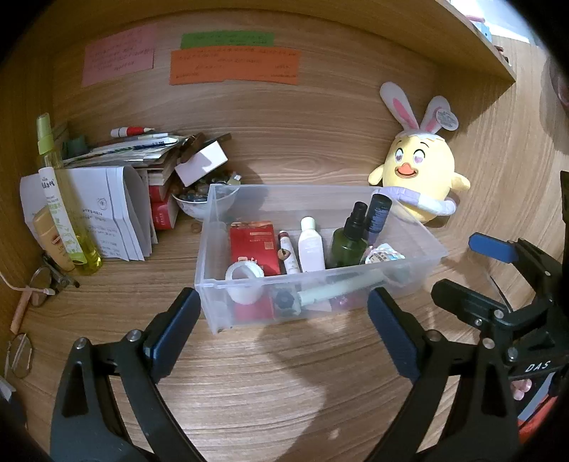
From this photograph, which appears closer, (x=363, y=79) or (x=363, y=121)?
(x=363, y=79)

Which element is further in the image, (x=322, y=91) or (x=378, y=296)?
(x=322, y=91)

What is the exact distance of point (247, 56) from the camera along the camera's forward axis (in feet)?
0.85

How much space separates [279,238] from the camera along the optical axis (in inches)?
11.56

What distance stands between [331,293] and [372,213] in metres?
0.12

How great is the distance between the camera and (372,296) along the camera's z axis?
10.6 cm

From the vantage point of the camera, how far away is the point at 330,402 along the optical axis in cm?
14.0

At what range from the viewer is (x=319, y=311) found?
204 millimetres

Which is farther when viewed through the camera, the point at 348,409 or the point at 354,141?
the point at 354,141

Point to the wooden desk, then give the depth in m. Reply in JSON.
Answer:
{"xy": [270, 384], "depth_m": 0.153}

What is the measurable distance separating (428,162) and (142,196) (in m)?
0.44

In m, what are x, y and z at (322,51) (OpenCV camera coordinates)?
(0.064, -0.303, 0.276)

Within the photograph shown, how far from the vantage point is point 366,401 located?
13.8cm

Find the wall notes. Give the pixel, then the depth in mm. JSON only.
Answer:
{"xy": [234, 68], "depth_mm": 269}

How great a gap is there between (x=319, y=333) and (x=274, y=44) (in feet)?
1.34

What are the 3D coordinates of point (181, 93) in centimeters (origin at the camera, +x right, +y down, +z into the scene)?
(-16.3, -21.7, 26.9)

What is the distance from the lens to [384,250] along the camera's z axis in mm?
284

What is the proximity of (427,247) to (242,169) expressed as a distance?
32.0cm

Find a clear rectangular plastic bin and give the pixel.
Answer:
(419,245)

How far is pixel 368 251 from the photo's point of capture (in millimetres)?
265
